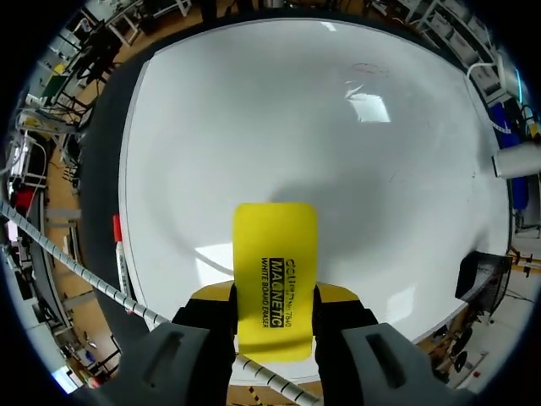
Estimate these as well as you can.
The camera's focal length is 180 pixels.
* **the spot at (357, 203) to the spot at (412, 108) straight line (centimetres):** 17.8
* **the spot at (274, 305) to the spot at (158, 185) straight line (centimetres):** 17.5
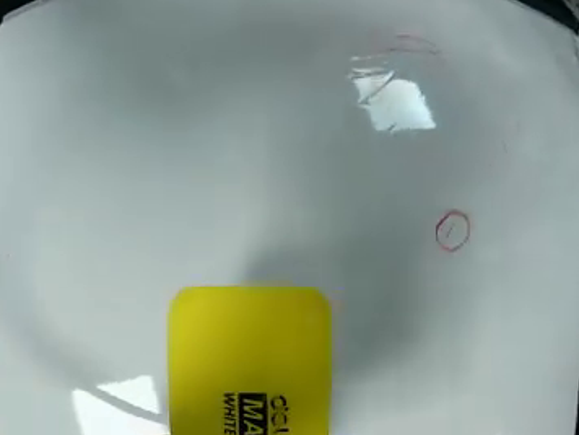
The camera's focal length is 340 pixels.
* **the spot at (49, 184) to the spot at (262, 359) straight line (centimetres):** 18.1
* **the spot at (265, 114) to the spot at (169, 284) straight line (centimetres):** 12.1
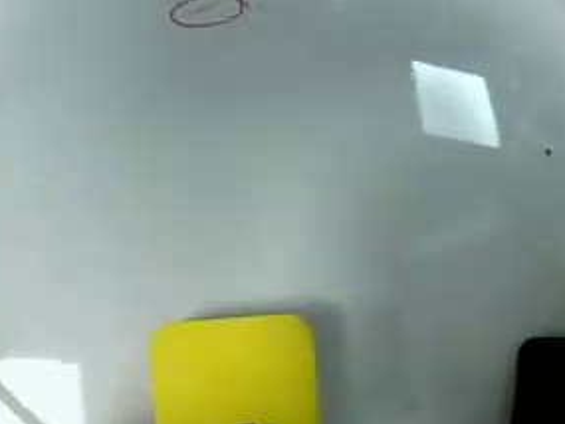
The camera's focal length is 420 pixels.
* **the spot at (431, 262) to the spot at (520, 365) straight line (centimetres):** 6.2
* **the spot at (304, 302) to the spot at (115, 212) straight line (centimetres):** 7.7
